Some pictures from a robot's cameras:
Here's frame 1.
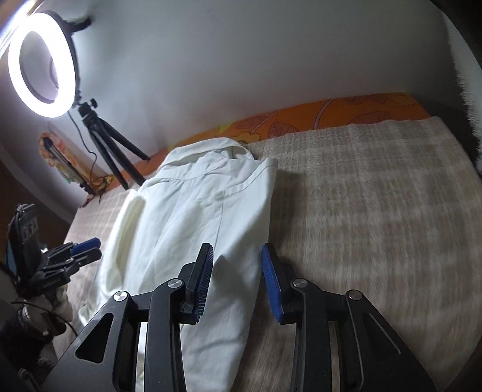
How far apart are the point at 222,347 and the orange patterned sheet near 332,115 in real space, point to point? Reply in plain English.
Between the point at 222,347 and the orange patterned sheet near 332,115, the distance is 25.4 centimeters.
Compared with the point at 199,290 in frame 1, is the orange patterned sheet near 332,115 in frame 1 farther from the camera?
Yes.
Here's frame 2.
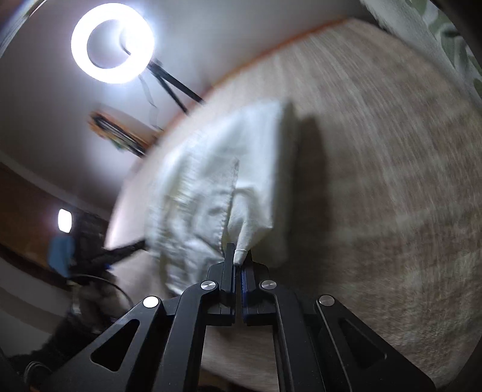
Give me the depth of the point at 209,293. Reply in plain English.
The point at 209,293 has a depth from the camera of 7.5 centimeters.
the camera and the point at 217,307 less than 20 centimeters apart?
Yes.
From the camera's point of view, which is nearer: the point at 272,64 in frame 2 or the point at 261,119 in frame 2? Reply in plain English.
Measured from the camera, the closer of the point at 272,64 in frame 2 and the point at 261,119 in frame 2 is the point at 261,119 in frame 2.
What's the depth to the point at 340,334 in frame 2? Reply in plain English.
Measured from the camera, the point at 340,334 in frame 2 is 4.4 centimeters away.
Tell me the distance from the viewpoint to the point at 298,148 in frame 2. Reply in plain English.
The z-distance from the camera to the point at 298,148 in frame 2 is 18.9 centimeters.
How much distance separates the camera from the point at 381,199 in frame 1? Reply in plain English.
Seen from the camera, the point at 381,199 in frame 1 lies at a depth of 10.9 centimeters.
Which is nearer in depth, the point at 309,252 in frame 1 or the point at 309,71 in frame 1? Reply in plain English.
Of the point at 309,252 in frame 1 and the point at 309,71 in frame 1, nearest the camera position is the point at 309,252 in frame 1.
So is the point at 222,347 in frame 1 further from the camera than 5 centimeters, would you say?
Yes.
